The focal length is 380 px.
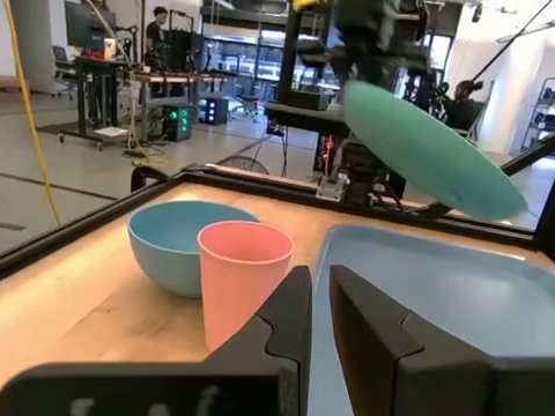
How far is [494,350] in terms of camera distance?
0.401 metres

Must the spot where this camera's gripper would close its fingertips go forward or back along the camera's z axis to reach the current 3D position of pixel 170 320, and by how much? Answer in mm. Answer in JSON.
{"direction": "forward", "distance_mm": 274}

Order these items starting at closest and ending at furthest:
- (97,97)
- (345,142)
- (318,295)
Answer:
(318,295), (345,142), (97,97)

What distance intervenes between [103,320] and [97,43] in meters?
4.602

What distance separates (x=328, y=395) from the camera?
1.040 feet

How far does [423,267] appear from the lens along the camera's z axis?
57.0 cm

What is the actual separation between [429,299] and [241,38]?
5.092m

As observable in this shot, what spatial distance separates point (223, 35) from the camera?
4983 millimetres

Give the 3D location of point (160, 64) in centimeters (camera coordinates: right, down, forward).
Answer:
(-136.9, -168.0, 438.6)

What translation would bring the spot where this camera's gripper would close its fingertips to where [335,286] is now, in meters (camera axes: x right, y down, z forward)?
(0.003, -0.001, -0.016)

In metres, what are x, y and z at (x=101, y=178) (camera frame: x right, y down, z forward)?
(-1.568, -0.262, 3.339)

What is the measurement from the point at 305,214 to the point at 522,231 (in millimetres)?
416

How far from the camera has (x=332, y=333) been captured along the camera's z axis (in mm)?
397

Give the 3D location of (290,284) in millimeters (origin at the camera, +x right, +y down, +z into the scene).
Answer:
(3, 19, 90)

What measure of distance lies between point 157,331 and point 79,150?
4.270m

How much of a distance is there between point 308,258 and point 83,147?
4364 mm

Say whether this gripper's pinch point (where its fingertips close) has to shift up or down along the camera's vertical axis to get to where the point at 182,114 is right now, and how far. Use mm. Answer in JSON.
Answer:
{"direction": "up", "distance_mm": 1178}

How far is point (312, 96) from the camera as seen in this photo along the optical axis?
119.3 cm

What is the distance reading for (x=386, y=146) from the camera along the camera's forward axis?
38.4 cm

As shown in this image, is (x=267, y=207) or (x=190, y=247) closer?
(x=190, y=247)

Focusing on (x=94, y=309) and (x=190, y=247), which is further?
(x=190, y=247)

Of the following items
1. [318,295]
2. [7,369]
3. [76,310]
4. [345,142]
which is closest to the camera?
[7,369]

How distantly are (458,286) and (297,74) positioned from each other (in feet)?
3.264

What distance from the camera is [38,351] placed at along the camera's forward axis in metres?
0.320

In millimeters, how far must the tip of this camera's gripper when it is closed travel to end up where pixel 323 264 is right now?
420

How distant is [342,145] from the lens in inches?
29.27

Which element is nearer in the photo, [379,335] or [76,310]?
[379,335]
